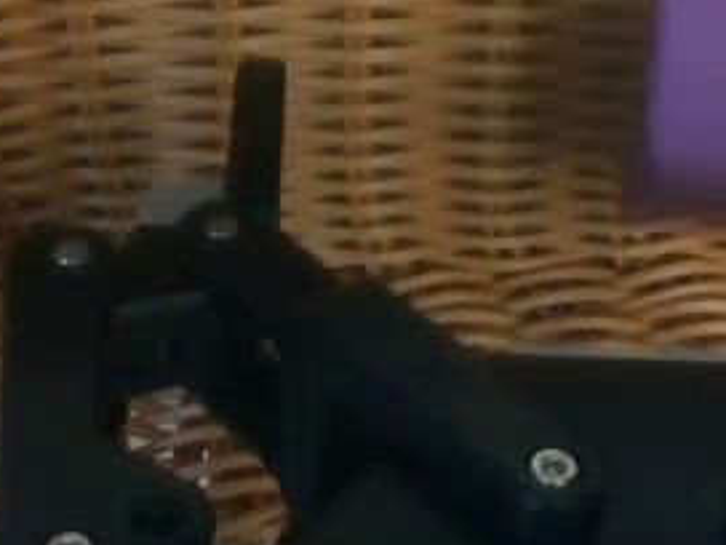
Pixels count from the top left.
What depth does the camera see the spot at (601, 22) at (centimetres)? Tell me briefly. 29.4 centimetres.
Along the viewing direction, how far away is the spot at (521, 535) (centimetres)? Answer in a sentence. The depth is 13.5 centimetres.
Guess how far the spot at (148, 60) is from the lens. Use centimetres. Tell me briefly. Close to 29.1 centimetres.
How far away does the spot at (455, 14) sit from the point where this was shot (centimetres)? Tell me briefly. 29.1 centimetres.
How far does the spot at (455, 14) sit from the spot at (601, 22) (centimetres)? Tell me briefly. Approximately 2.7 centimetres.
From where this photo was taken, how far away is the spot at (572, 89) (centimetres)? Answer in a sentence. It's about 30.0 centimetres away.
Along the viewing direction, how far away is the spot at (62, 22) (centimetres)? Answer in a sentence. I'd estimate 28.7 centimetres.
